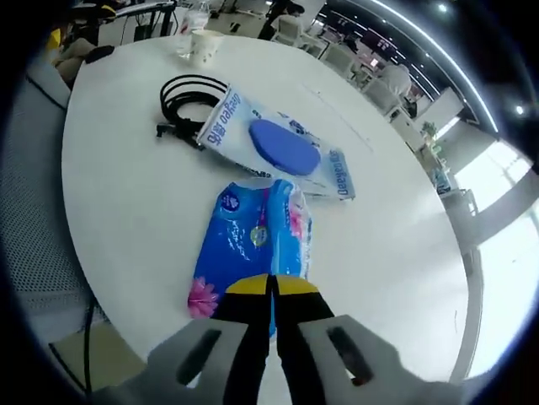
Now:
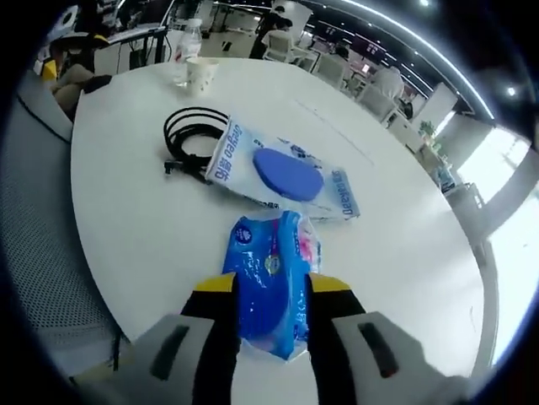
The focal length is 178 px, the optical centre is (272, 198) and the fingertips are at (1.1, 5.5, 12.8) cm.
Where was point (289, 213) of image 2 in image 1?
[281, 181]
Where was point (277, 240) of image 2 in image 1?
[266, 210]
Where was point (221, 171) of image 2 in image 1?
[214, 136]
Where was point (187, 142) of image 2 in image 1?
[183, 108]
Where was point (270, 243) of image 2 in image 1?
[259, 213]
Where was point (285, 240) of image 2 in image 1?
[275, 209]
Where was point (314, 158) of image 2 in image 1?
[312, 135]
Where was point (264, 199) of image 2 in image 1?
[257, 168]
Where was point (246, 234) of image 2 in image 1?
[233, 202]
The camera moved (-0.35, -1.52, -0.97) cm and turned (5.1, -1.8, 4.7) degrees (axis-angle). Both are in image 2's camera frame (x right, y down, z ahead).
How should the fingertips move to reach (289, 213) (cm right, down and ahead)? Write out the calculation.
In image 1: (281, 181)
Lens distortion: small
Without the rotation = (281, 181) rotated by (-5.1, 1.8, -4.7) degrees = (286, 196)
Parallax in y = 196 - 213 = -17 px
Pixels from centre = 196 - 198 = -2 px
Depth = (focal length * move down - pixels from centre * move ahead) / parallax = (178 * (-1.52) - (-2) * (-0.97)) / (-17) = (-270.56 - 1.94) / (-17) = -272.5 / (-17) = 16.0 cm
Right of the camera = (x - centre x) * depth / focal length = (289 - 272) * 16.0 / 178 = 1.5 cm
Down from the camera = (y - centre y) * depth / focal length = (213 - 198) * 16.0 / 178 = 1.3 cm
From the fingertips = (right, down, depth) - fingertips = (1.5, 1.3, 16.0) - (1.1, 5.5, 12.8) = (0.4, -4.2, 3.2) cm
Between the fingers? no
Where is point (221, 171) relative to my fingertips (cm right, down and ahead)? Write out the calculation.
In image 1: (214, 136)
Lens distortion: too large to triangulate
Estimated depth: about 19.0 cm
Right of the camera: about -5.7 cm
Down from the camera: about -3.0 cm
From the fingertips = (right, down, depth) - fingertips = (-5.7, -3.0, 19.0) - (1.1, 5.5, 12.8) = (-6.8, -8.5, 6.2) cm
Between the fingers? no
